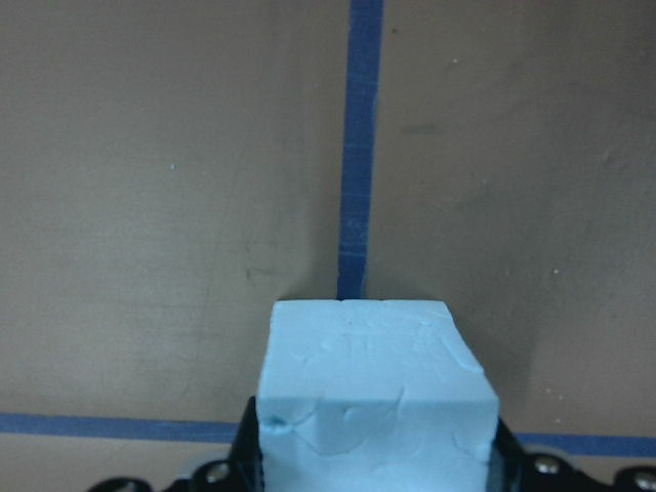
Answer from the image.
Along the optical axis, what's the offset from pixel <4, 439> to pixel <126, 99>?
About -1.6 inches

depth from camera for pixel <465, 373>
About 4.9 inches

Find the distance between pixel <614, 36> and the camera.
About 5.6 inches

